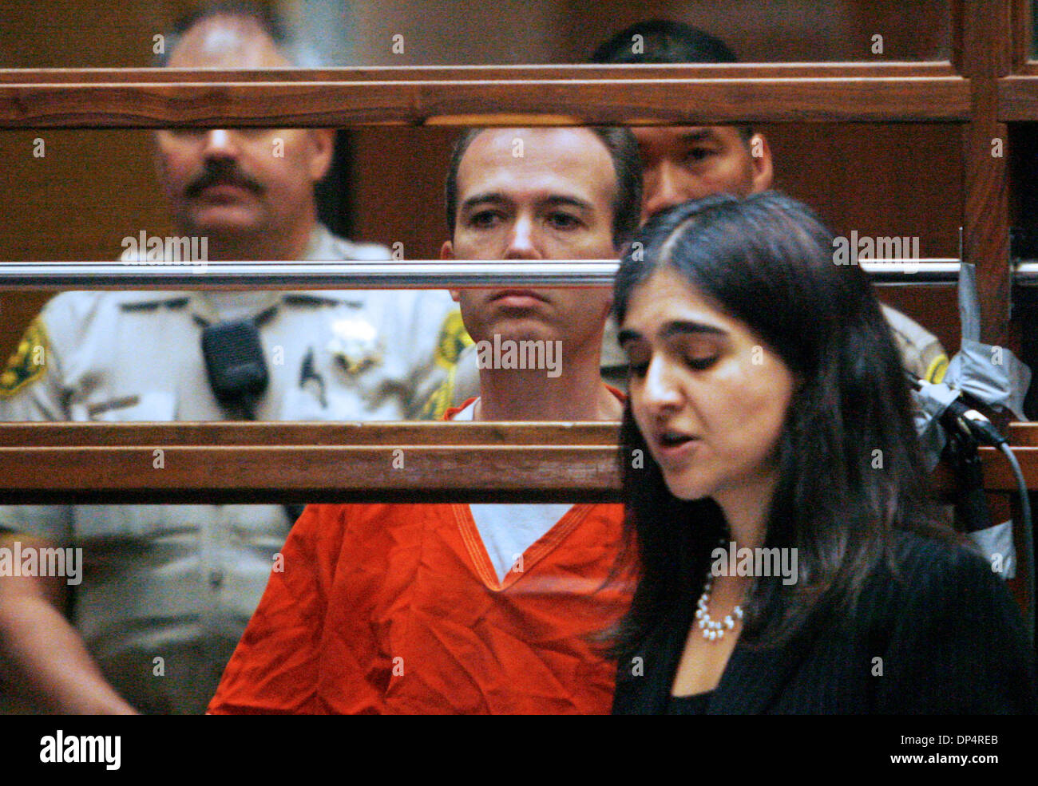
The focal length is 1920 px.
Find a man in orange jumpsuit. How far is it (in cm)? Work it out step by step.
Location: (474, 559)
Edge pixels: (391, 708), (599, 132)
Size in pixels = √((599 − 391)² + (708 − 132)²) = 612 px
True size ≈ 56.7 cm
Distance = focal length × true size / size in pixels = 1920 × 56.7 / 612 = 177.9 cm
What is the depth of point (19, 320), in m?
1.786
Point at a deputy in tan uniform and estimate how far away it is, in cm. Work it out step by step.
Location: (686, 182)
Edge pixels: (640, 24), (919, 377)
Size in pixels = √((919 − 640)² + (377 − 24)²) = 450 px
True size ≈ 41.5 cm
Distance = focal length × true size / size in pixels = 1920 × 41.5 / 450 = 177.1 cm
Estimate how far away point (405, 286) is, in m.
1.747
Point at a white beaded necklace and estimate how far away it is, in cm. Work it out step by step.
Location: (709, 623)
Edge pixels: (703, 588), (723, 637)
Size in pixels = √((723 − 703)² + (637 − 588)²) = 53 px
True size ≈ 4.8 cm
Distance = focal length × true size / size in pixels = 1920 × 4.8 / 53 = 173.9 cm
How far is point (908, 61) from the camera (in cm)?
177.0
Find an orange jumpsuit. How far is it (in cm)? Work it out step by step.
Location: (429, 616)
Edge pixels: (246, 632), (629, 601)
Size in pixels = √((629 − 246)² + (632 − 601)²) = 384 px
True size ≈ 35.6 cm
Distance = focal length × true size / size in pixels = 1920 × 35.6 / 384 = 178.0 cm
